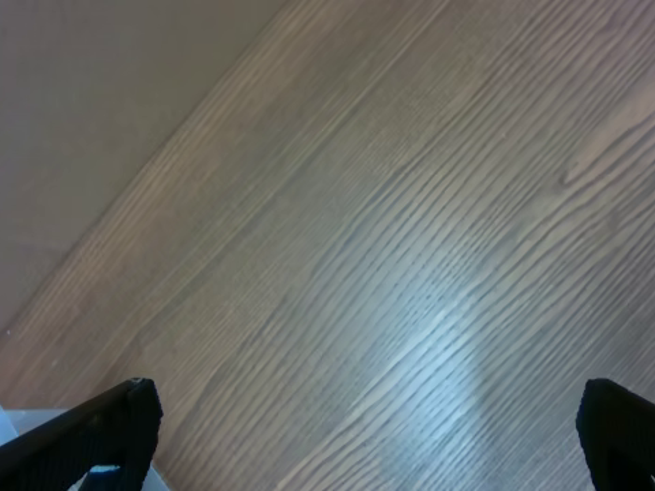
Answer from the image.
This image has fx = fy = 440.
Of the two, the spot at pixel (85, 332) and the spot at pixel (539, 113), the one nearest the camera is the spot at pixel (539, 113).
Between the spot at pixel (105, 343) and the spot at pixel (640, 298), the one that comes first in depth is the spot at pixel (640, 298).
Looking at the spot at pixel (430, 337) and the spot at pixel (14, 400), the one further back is the spot at pixel (14, 400).
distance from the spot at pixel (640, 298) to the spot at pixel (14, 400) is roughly 67 centimetres
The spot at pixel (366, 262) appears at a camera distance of 42 centimetres.
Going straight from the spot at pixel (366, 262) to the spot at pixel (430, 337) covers 9 centimetres.
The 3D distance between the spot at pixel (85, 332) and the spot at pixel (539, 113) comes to 54 centimetres.
